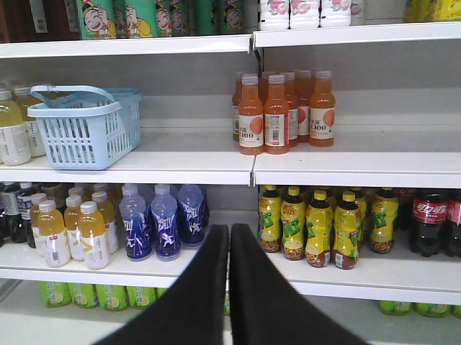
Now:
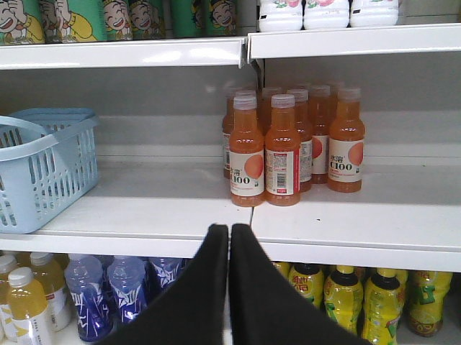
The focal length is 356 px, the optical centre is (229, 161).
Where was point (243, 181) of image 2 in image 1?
[248, 136]
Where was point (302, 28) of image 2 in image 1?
[289, 28]
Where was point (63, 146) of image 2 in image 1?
[122, 112]
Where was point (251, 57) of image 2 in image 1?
[255, 46]
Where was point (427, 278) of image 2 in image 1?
[380, 207]
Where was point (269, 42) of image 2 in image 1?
[267, 37]
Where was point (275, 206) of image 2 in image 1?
[271, 154]
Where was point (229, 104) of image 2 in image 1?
[238, 83]
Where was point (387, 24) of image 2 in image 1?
[344, 25]
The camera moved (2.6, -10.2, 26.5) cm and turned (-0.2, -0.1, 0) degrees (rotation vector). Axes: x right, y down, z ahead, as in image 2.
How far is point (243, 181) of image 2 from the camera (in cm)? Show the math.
Match in image 1: (248, 136)
Lens distortion: small
Corrected for the turn = (248, 136) rotated by (0.2, 0.1, 0) degrees = (249, 135)
Parallax in y = 135 − 181 = -46 px
Pixels from centre = 135 − 161 = -26 px
Depth = (focal length × move down − pixels from centre × move ahead) ÷ parallax = (356 × (-10.2) − (-26) × 26.5) ÷ (-46) = (-3631.2 − (-689)) ÷ (-46) = -2942.2 ÷ (-46) = 64.0 cm
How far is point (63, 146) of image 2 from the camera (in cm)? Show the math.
Match in image 1: (122, 112)
Lens distortion: small
Corrected for the turn = (122, 112) rotated by (0.2, 0.1, 0) degrees = (123, 111)
Parallax in x = 123 − 63 = 60 px
Pixels from centre = 123 − 229 = -106 px
Depth = (focal length × move right − pixels from centre × move ahead) ÷ parallax = (356 × 2.6 − (-106) × 26.5) ÷ 60 = (925.6 − (-2809)) ÷ 60 = 3734.6 ÷ 60 = 62.2 cm
